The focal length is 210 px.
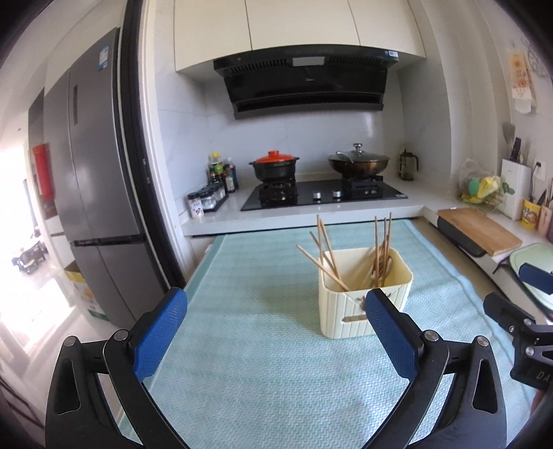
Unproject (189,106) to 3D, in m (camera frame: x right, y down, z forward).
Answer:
(-0.450, -0.644, 0.932)

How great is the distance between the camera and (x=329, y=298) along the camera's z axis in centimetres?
32.1

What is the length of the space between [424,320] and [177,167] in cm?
100.9

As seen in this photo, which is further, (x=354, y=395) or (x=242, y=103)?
(x=242, y=103)

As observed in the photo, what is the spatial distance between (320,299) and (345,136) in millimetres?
1135

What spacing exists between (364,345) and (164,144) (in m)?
0.920

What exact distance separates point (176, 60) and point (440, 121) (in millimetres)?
1334

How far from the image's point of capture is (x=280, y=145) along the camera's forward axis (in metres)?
1.241

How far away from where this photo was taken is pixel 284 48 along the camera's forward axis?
698mm

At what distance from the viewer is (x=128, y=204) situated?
2.531ft

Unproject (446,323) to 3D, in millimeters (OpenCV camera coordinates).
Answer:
(363, 201, 309)

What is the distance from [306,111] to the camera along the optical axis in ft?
3.527

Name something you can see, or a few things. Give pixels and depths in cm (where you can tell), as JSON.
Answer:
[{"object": "pale green woven mat", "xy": [262, 345], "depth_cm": 37.0}, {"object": "ribbed cream plastic utensil box", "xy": [364, 304]}]

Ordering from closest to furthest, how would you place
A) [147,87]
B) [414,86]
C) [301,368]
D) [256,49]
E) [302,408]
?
[302,408]
[301,368]
[147,87]
[256,49]
[414,86]

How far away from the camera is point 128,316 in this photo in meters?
1.127

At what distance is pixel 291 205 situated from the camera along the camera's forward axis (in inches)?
35.19

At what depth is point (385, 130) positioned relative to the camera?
3.717ft

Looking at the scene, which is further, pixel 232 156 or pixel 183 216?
pixel 232 156
